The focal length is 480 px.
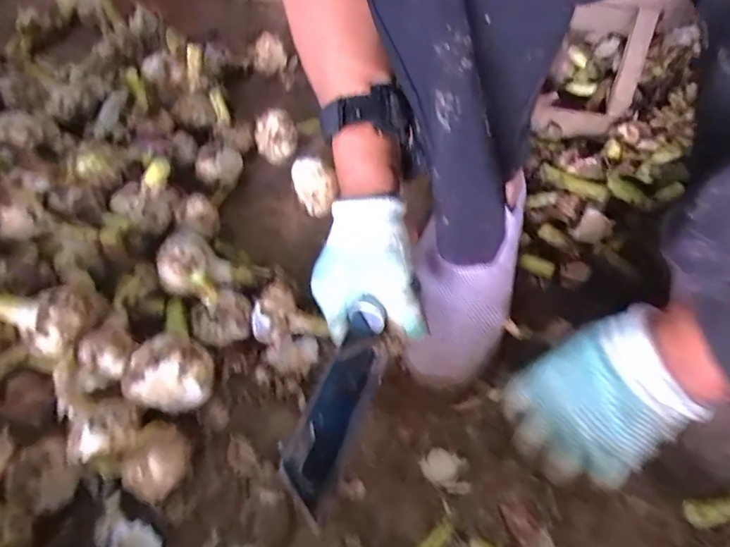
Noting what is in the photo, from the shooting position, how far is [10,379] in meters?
0.350

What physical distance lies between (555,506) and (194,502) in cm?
25.7

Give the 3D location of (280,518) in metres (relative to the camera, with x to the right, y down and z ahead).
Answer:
(-0.060, 0.174, 0.343)

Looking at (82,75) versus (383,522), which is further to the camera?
(82,75)

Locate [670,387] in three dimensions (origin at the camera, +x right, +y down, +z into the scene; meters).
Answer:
(0.176, 0.065, 0.278)

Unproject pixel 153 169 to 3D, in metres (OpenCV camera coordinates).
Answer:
(-0.185, -0.091, 0.423)

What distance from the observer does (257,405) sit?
400 mm

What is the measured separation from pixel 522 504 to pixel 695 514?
0.110 m

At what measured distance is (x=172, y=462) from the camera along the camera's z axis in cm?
35.1

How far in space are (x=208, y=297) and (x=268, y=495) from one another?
15.9cm

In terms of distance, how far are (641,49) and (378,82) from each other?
33.8cm

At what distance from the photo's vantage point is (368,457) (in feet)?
1.205

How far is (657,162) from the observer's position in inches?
18.03

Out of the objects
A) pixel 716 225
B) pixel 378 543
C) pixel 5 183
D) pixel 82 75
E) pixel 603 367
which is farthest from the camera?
pixel 82 75

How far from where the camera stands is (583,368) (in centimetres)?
30.2

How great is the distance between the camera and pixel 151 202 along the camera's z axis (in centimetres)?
44.6

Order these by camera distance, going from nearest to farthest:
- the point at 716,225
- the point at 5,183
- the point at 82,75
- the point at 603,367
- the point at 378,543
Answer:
the point at 716,225 → the point at 603,367 → the point at 378,543 → the point at 5,183 → the point at 82,75

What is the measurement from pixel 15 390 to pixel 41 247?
11.5 centimetres

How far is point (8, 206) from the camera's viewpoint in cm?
38.1

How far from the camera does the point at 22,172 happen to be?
1.374 ft

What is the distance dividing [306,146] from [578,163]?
30.9 centimetres
